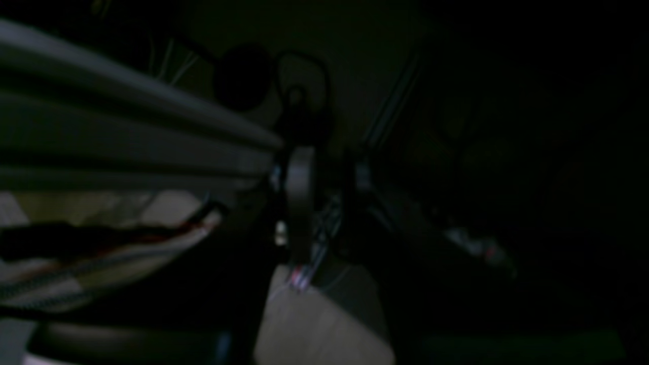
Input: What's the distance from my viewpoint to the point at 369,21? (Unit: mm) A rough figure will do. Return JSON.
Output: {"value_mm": 647}
